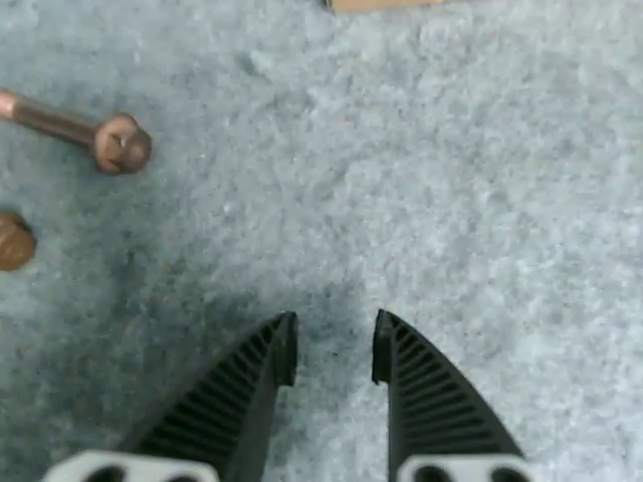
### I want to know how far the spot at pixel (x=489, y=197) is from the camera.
14.6 cm

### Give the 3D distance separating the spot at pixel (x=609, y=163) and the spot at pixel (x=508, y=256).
4.6 cm

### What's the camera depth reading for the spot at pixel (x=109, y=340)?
14.1 cm

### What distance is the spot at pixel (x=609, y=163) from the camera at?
14.7 cm

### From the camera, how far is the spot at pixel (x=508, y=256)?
14.1 cm

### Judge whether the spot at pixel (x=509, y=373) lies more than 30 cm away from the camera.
no

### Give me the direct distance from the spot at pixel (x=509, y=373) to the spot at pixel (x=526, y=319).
1.7 cm

